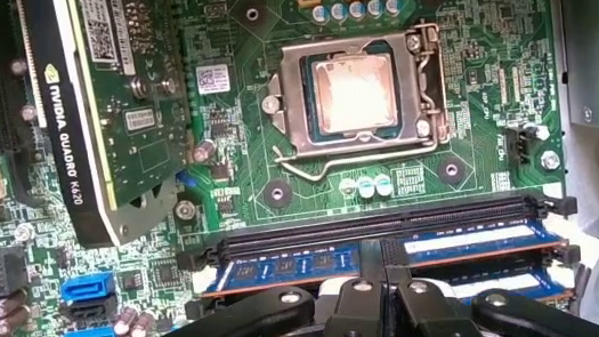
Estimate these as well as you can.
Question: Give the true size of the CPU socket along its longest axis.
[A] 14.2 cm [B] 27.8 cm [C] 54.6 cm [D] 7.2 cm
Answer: D

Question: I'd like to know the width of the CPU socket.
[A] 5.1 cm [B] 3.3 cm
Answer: A

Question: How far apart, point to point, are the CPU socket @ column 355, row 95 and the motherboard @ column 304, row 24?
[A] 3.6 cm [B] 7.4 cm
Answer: A

